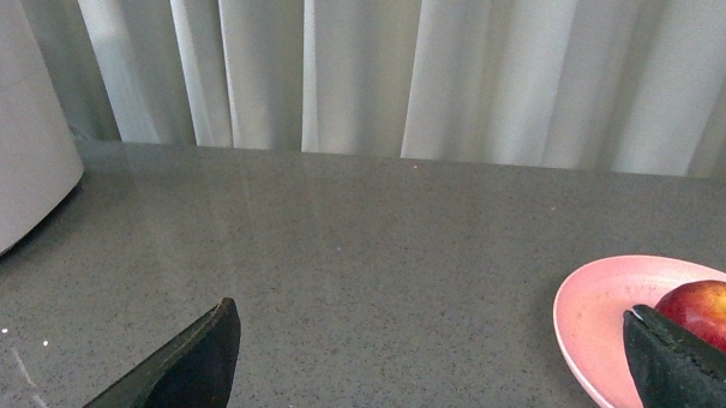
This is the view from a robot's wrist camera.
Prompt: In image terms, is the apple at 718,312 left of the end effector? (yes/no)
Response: No

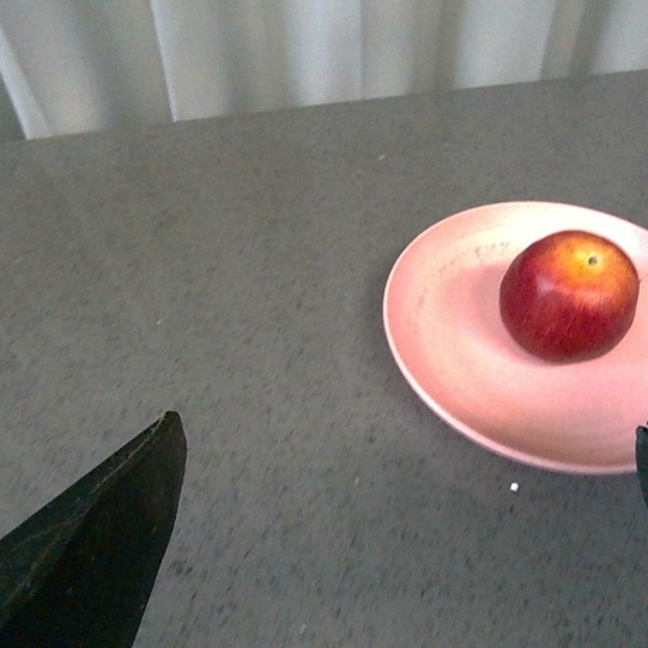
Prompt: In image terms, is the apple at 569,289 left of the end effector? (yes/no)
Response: No

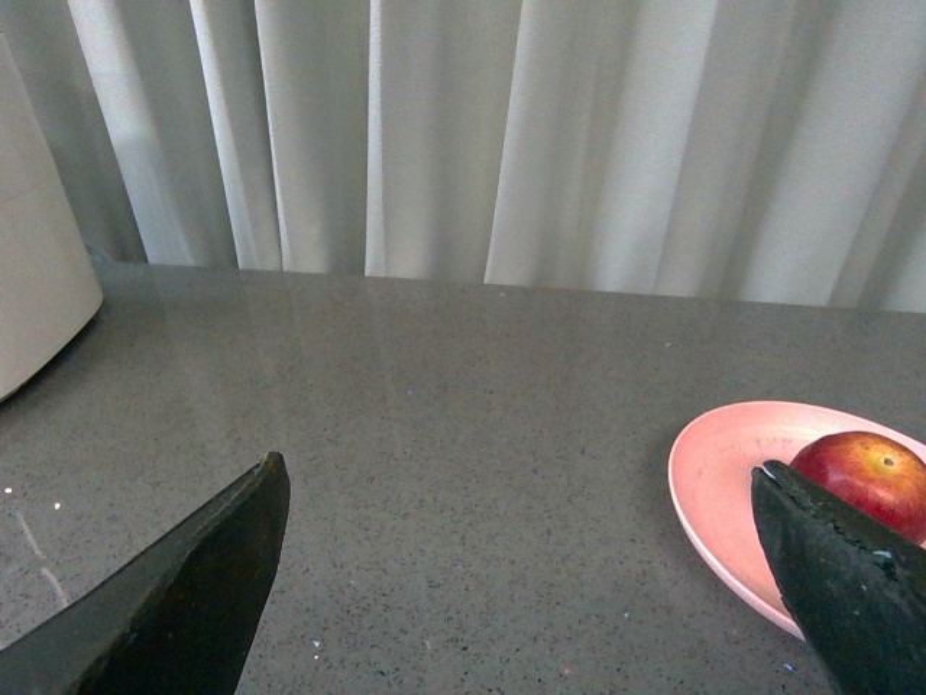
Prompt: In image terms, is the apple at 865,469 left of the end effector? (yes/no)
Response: No

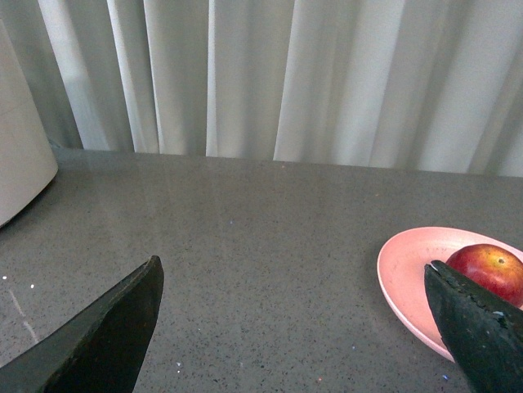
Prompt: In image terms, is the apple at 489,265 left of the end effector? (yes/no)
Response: No

